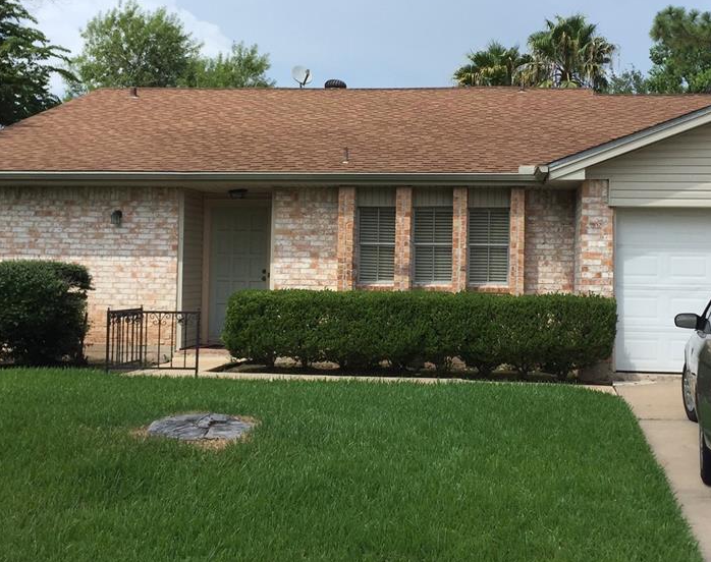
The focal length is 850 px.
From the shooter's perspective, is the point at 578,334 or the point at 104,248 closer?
the point at 578,334

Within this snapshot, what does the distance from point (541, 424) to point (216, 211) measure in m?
9.04

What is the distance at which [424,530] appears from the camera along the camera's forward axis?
4.71 meters

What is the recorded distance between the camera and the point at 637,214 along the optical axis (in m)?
12.3

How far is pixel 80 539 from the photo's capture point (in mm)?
4549

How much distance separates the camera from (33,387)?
908cm

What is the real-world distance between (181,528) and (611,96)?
1554cm

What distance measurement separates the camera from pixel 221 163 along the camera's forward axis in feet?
45.6

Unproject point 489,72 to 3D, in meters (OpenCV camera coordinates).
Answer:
(4.78, -7.44, 30.65)

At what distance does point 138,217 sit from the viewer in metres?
14.1

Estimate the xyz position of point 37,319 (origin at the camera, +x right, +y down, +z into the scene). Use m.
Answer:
(-4.26, 0.51, 11.31)

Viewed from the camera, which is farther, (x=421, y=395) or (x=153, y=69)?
(x=153, y=69)

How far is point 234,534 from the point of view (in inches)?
182

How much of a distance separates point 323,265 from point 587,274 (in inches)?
163

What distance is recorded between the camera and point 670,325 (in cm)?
1223

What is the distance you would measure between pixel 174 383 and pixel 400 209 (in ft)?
17.3

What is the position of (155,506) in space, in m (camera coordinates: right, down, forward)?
(-1.19, 1.34, 5.05)

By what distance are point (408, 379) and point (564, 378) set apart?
2.27 metres

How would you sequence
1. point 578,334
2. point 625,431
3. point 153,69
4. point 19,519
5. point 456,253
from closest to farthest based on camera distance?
point 19,519, point 625,431, point 578,334, point 456,253, point 153,69

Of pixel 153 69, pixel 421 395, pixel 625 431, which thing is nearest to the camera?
pixel 625 431

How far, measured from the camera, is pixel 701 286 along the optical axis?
12097 mm

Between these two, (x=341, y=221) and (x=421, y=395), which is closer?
(x=421, y=395)

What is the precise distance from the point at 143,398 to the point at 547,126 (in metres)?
9.95
